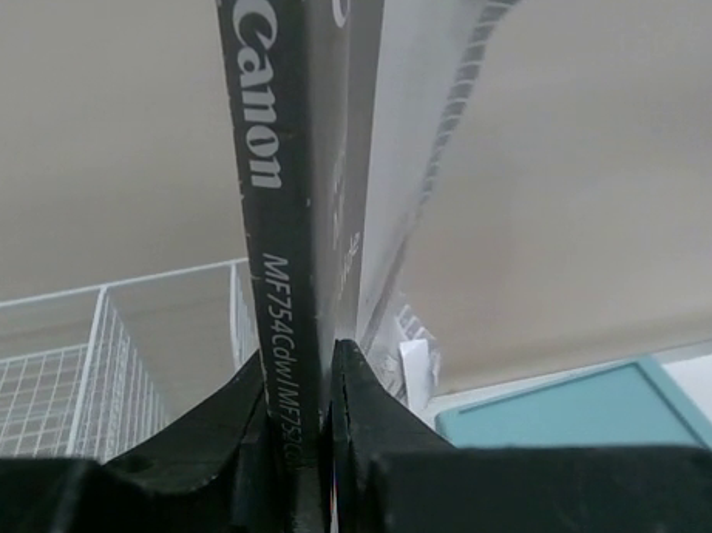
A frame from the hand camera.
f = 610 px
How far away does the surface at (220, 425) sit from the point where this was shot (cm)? 8.8 cm
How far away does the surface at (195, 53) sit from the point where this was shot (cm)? 36.2 cm
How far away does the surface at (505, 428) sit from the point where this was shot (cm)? 39.5 cm
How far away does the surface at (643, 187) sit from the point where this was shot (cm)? 50.1 cm
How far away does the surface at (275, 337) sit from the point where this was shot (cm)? 8.3 cm
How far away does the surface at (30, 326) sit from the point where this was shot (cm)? 43.9 cm
